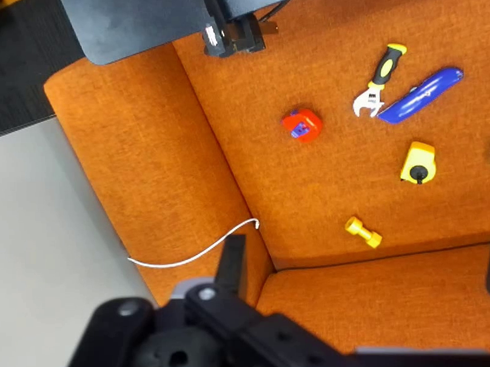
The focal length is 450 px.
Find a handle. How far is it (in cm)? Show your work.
Position in the image: (397, 49)
Opposite edges: (377, 87), (398, 44)
Apparent span = √((398 − 377)² + (87 − 44)²) = 48 px
Real span ≈ 6.7 cm
Distance = focal length × real span ÷ apparent span = 450 × 6.7 ÷ 48 = 62.8 cm
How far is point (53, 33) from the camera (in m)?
1.507
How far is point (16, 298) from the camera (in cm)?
66.6
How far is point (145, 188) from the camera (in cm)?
77.7
